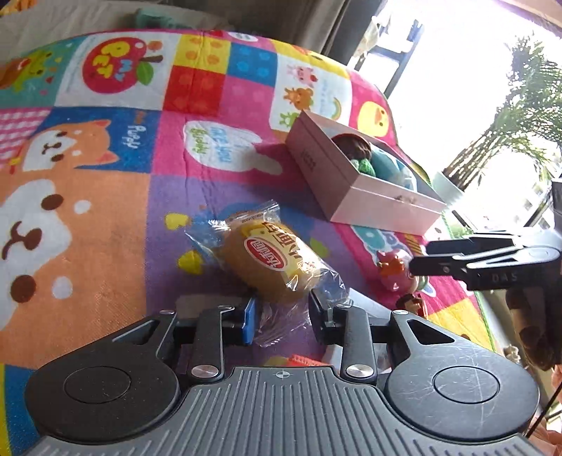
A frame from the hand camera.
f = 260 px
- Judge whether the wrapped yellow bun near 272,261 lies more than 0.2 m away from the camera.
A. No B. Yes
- A.
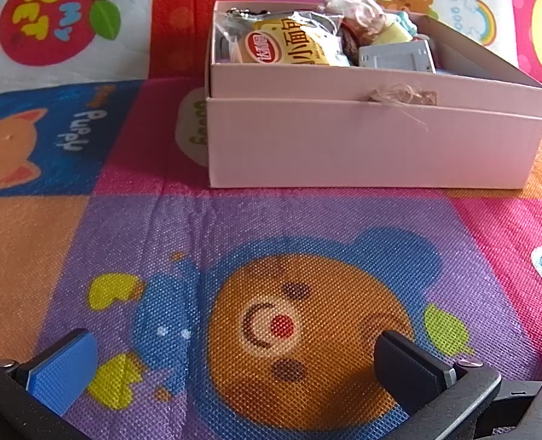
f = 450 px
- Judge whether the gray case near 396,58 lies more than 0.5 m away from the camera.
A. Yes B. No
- B.
